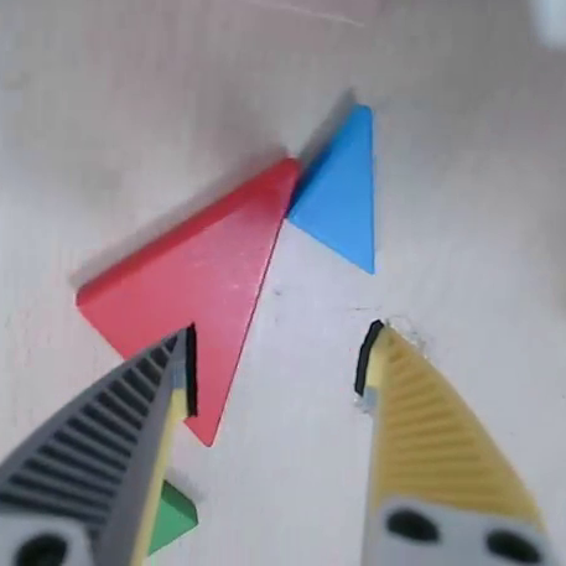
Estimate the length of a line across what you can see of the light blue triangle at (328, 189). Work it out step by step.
Actual size: about 2.1 cm
Edges: (296, 189), (372, 189)
Apparent size = 372 - 296 = 76 px
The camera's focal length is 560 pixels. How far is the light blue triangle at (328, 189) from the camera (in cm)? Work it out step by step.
Distance from the camera = focal length * actual size / apparent size = 560 * 2.1 / 76 = 15.5 cm
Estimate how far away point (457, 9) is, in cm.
14.2
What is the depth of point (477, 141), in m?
0.16
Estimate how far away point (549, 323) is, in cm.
19.2
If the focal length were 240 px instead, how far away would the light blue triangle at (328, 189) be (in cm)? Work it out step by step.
Distance from the camera = focal length * actual size / apparent size = 240 * 2.1 / 76 = 6.6 cm
